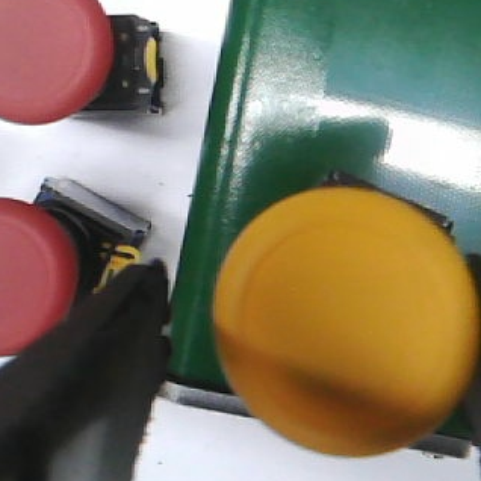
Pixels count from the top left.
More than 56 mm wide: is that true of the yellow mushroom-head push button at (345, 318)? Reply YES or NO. NO.
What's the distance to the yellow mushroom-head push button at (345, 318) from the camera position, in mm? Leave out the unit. 103
